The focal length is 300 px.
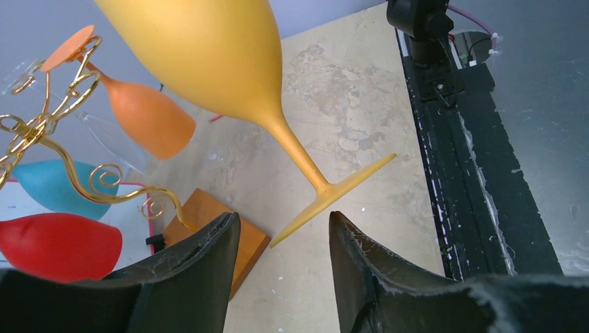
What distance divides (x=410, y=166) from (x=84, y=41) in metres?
0.448

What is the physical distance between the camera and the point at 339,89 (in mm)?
615

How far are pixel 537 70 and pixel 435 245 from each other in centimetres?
31.6

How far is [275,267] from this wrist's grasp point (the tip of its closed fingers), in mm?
347

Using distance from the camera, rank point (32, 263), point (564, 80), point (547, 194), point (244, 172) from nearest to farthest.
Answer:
point (32, 263)
point (547, 194)
point (564, 80)
point (244, 172)

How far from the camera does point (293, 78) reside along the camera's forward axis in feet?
2.284

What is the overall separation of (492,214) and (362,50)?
0.429 m

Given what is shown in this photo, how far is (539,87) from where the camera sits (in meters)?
0.435

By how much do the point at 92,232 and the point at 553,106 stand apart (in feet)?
2.049

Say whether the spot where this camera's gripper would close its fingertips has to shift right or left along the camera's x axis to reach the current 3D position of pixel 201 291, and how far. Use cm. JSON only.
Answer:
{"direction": "left", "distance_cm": 2.1}

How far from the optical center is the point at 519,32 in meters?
0.496

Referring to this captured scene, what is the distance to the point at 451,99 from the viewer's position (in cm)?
48.4

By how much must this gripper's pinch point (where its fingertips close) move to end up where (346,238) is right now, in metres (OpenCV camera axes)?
(0.025, -0.001, -0.044)

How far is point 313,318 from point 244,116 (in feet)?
1.138

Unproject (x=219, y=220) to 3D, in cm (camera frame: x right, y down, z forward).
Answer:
(-3.4, 2.2, 12.9)

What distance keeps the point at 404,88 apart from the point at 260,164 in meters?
0.310

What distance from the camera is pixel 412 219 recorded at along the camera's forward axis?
0.423m

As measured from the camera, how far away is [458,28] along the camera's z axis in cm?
55.7

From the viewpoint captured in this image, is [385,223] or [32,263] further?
[385,223]

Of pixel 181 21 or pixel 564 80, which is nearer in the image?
pixel 181 21

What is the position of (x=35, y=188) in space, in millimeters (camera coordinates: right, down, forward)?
(-349, 25, 391)

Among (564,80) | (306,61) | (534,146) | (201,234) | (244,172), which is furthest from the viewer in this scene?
(306,61)

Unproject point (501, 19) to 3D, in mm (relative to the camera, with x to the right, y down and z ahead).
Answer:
(359, -266, 524)

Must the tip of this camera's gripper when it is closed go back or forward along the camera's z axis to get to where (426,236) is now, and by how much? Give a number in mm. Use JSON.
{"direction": "forward", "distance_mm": 255}

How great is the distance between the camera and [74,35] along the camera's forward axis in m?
0.345

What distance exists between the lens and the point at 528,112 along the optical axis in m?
0.423
